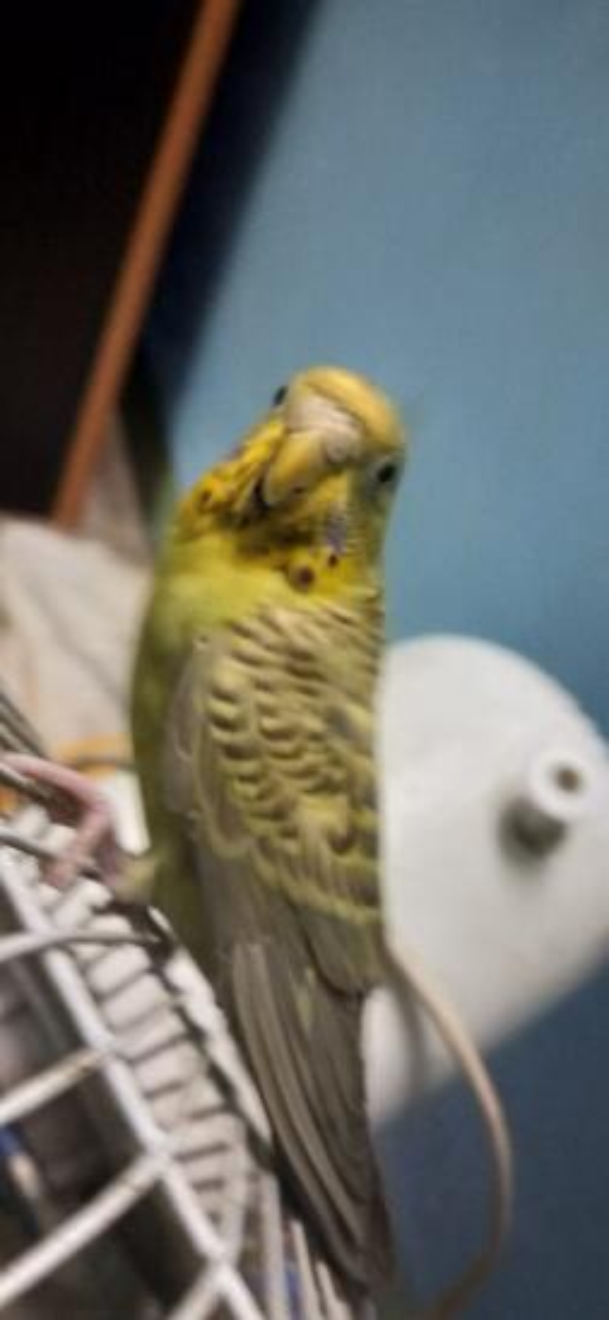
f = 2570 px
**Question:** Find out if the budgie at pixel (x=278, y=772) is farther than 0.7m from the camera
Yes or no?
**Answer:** No

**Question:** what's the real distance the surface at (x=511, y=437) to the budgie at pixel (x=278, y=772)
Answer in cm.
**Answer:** About 20.9cm

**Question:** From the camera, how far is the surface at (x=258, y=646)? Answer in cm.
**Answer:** About 45.6cm

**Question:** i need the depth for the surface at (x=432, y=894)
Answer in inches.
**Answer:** About 20.8in

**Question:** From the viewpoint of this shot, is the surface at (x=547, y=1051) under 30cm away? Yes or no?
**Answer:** No

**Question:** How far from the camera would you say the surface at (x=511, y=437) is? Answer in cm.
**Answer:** About 63.3cm

